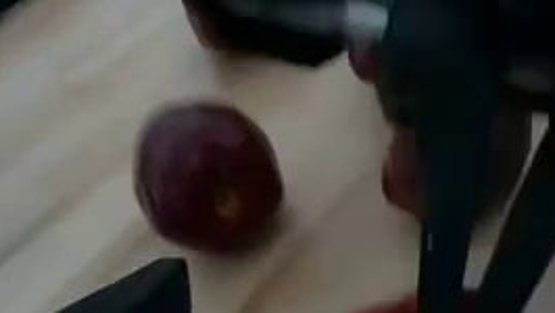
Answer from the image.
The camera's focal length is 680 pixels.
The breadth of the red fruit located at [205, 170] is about 7 cm.
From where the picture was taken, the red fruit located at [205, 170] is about 31 cm away.
